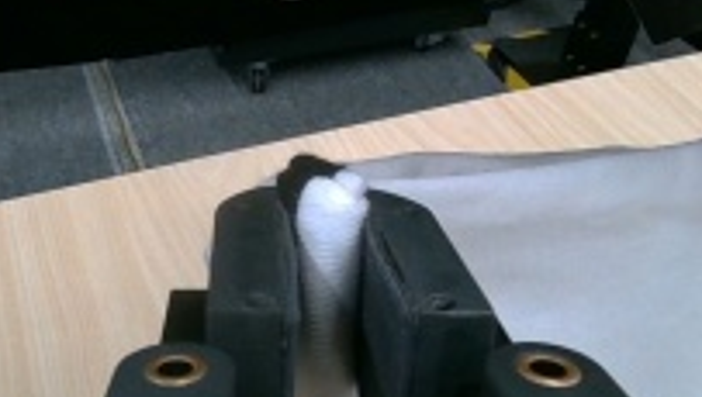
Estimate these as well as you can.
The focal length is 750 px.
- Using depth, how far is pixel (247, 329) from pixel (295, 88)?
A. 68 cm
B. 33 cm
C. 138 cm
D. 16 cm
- C.
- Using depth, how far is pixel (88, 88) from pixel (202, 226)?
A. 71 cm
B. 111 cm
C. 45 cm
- B.
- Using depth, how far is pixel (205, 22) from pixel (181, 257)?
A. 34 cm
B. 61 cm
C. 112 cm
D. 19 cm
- C.
